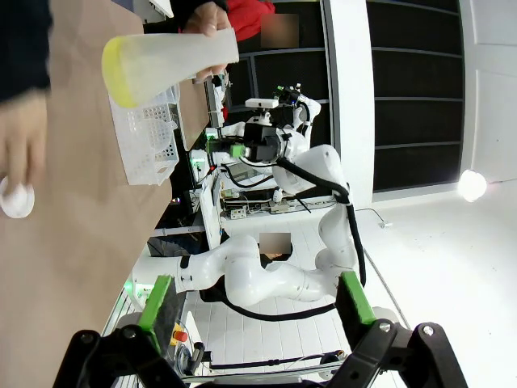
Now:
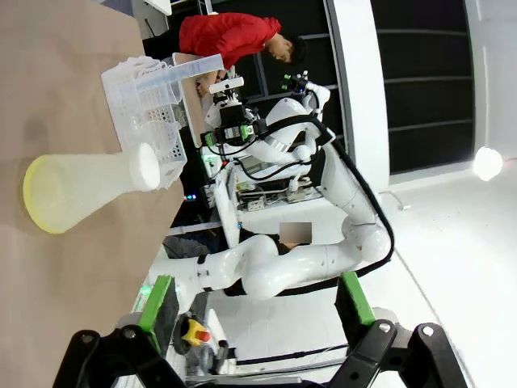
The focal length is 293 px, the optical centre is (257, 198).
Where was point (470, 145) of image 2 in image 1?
[456, 167]
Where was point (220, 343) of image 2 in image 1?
[195, 344]
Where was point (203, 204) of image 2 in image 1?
[187, 208]
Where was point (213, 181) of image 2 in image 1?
[199, 186]
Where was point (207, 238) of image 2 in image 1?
[188, 242]
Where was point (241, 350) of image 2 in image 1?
[216, 354]
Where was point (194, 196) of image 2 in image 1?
[178, 200]
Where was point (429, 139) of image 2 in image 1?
[415, 159]
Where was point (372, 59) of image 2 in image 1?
[365, 76]
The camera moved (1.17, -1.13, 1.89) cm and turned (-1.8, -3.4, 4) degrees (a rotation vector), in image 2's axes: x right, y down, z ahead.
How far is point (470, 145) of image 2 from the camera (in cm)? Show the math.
Same point in image 1: (456, 167)
Lens distortion: too large to triangulate
Estimated depth ≈ 475.8 cm
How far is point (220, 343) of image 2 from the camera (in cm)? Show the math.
Same point in image 1: (195, 344)
Lens distortion: too large to triangulate
Estimated depth ≈ 109.6 cm
